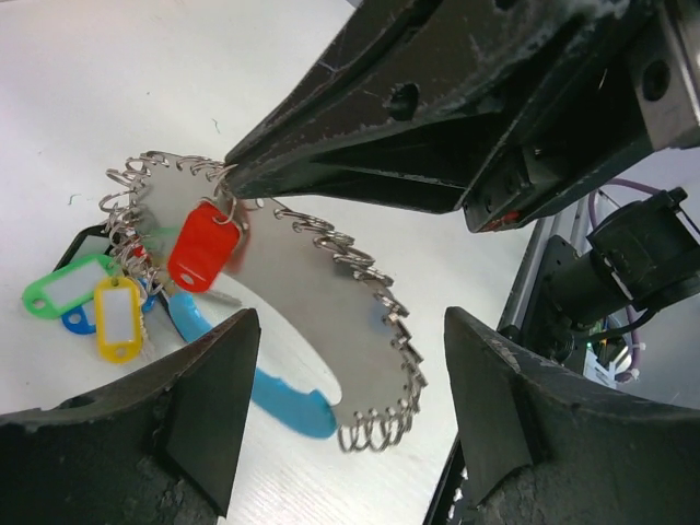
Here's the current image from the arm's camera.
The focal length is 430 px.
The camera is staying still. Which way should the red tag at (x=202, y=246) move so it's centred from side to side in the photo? right
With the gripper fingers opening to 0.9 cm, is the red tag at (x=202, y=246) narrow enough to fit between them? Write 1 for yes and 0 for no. 0
